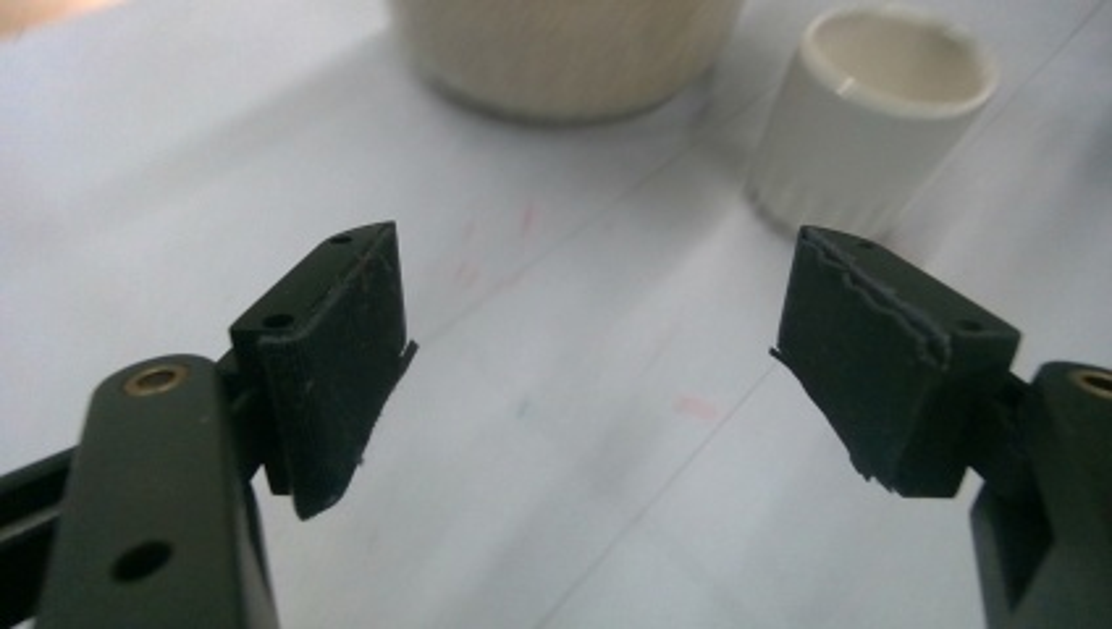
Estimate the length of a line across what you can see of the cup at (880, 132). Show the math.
Real size ≈ 5.9 cm
Endpoints: (783, 88), (943, 161)
Size in the image = √((943 − 783)² + (161 − 88)²) = 176 px
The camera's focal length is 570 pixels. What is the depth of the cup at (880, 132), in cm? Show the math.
Depth = focal length × real size ÷ size in the image = 570 × 5.9 ÷ 176 = 19.1 cm
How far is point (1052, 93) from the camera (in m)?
0.299
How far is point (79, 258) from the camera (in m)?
0.218
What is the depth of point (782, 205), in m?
0.227
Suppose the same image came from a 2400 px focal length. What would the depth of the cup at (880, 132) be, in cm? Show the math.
Depth = focal length × real size ÷ size in the image = 2400 × 5.9 ÷ 176 = 80.5 cm
